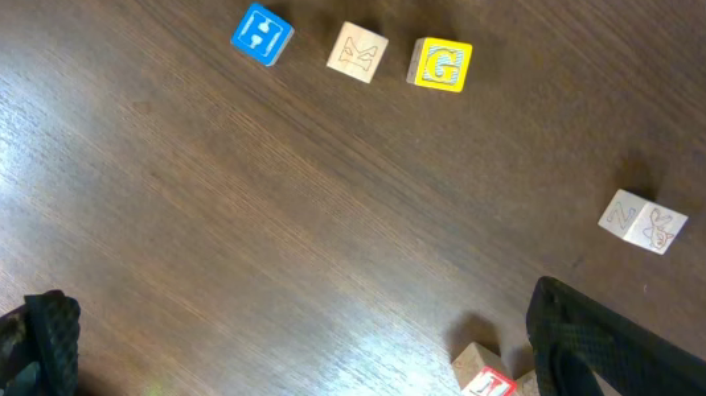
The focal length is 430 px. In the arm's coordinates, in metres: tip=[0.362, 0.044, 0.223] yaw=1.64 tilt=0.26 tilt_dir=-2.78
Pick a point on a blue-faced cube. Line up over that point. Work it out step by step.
Blue-faced cube: at (265, 32)
Spot straight below the gripper: (312, 140)
Offset right in the picture ≈ -0.032 m
Offset up in the picture ≈ 0.076 m
Picture right, in the arm's axes = (cos(yaw), sin(yaw)) = (cos(1.64), sin(1.64)) = (-0.069, 0.998)
Picture up, in the arm's axes = (-sin(yaw), cos(yaw)) = (-0.998, -0.069)
Move = offset right × picture right + offset up × picture up = -0.032 × (-0.069, 0.998) + 0.076 × (-0.998, -0.069) = (-0.074, -0.037) m
Target = tip + move = (0.362, 0.044) + (-0.074, -0.037) = (0.288, 0.007) m
Length of the move = √((-0.074)² + (-0.037)²) = 0.083 m
Lined up to begin with (within 0.02 m)? 0.083 ≥ 0.02, so no
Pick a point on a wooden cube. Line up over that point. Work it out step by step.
Wooden cube: at (361, 46)
Spot straight below the gripper: (312, 140)
Offset right in the picture ≈ 0.031 m
Offset up in the picture ≈ 0.067 m
Picture right, in the arm's axes = (cos(yaw), sin(yaw)) = (cos(1.64), sin(1.64)) = (-0.069, 0.998)
Picture up, in the arm's axes = (-sin(yaw), cos(yaw)) = (-0.998, -0.069)
Move = offset right × picture right + offset up × picture up = 0.031 × (-0.069, 0.998) + 0.067 × (-0.998, -0.069) = (-0.069, 0.026) m
Target = tip + move = (0.362, 0.044) + (-0.069, 0.026) = (0.293, 0.070) m
Length of the move = √((-0.069)² + 0.026²) = 0.074 m
Lined up to begin with (within 0.02 m)? 0.074 ≥ 0.02, so no
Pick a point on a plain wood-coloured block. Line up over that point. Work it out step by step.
Plain wood-coloured block: at (637, 219)
Spot straight below the gripper: (312, 140)
Offset right in the picture ≈ 0.223 m
Offset up in the picture ≈ -0.043 m
Picture right, in the arm's axes = (cos(yaw), sin(yaw)) = (cos(1.64), sin(1.64)) = (-0.069, 0.998)
Picture up, in the arm's axes = (-sin(yaw), cos(yaw)) = (-0.998, -0.069)
Move = offset right × picture right + offset up × picture up = 0.223 × (-0.069, 0.998) + (-0.043) × (-0.998, -0.069) = (0.028, 0.226) m
Target = tip + move = (0.362, 0.044) + (0.028, 0.226) = (0.390, 0.270) m
Length of the move = √(0.028² + 0.226²) = 0.228 m
Lined up to begin with (within 0.02 m)? 0.228 ≥ 0.02, so no
